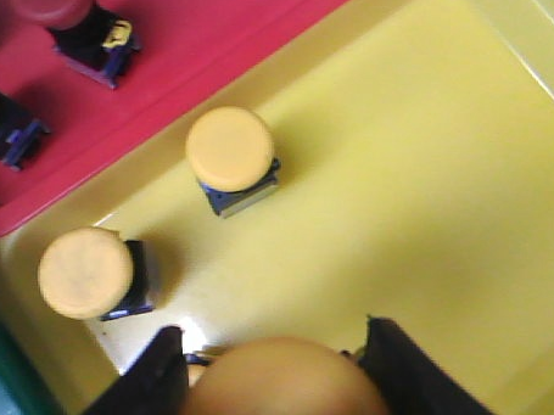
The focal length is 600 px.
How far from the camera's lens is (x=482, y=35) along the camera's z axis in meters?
0.348

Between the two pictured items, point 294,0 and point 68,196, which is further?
point 294,0

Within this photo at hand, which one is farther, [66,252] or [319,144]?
[319,144]

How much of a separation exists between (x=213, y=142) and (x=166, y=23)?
0.416ft

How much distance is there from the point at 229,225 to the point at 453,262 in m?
0.121

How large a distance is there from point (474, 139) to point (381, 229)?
0.073 metres

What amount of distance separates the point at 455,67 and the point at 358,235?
0.113m

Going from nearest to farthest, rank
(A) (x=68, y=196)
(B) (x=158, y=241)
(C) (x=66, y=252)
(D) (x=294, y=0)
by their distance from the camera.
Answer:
(C) (x=66, y=252) < (A) (x=68, y=196) < (B) (x=158, y=241) < (D) (x=294, y=0)

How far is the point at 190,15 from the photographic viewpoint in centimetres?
35.1

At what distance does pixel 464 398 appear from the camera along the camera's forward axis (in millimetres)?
84

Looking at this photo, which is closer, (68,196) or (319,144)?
(68,196)

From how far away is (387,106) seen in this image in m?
0.339

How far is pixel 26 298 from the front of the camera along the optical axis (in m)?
0.288

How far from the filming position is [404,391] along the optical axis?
89 millimetres

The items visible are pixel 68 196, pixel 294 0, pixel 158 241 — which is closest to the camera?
pixel 68 196

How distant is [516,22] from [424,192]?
0.108 metres

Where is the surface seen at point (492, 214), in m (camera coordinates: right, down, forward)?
(0.116, 0.004, 0.326)

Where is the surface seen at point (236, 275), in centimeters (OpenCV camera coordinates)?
(-2.2, 3.6, 32.0)

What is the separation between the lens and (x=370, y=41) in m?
0.347

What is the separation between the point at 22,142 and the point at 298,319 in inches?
6.72

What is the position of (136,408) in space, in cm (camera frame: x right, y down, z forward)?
(-1.9, 2.8, 8.3)

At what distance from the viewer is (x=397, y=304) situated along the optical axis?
317 mm

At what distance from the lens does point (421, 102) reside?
1.113ft
